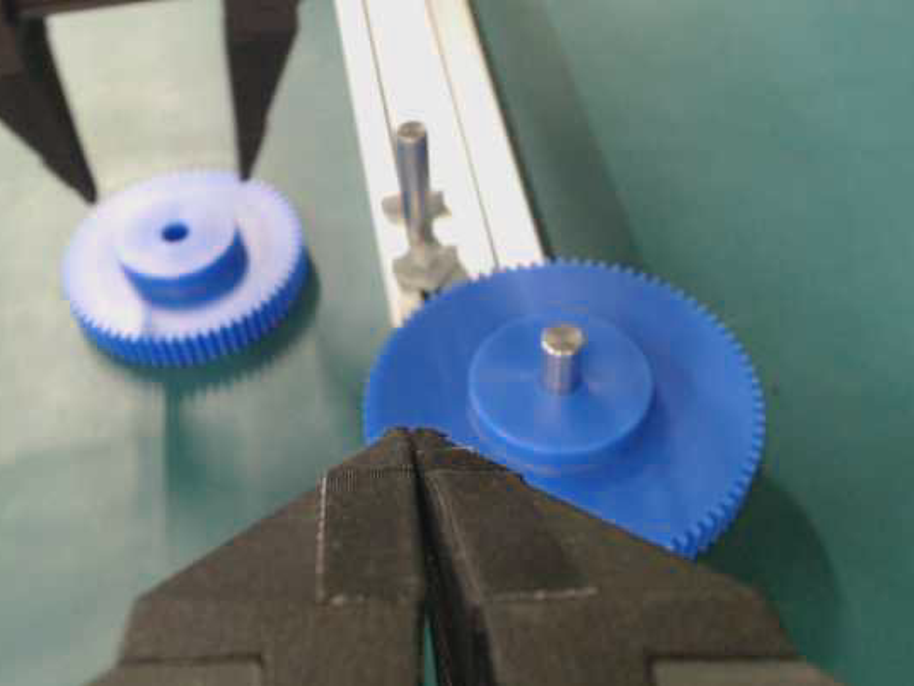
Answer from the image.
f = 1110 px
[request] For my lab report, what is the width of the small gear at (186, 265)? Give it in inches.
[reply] 4 inches
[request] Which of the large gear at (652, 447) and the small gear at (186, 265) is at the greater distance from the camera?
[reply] The small gear
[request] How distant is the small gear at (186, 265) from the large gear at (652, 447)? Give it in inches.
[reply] 8 inches
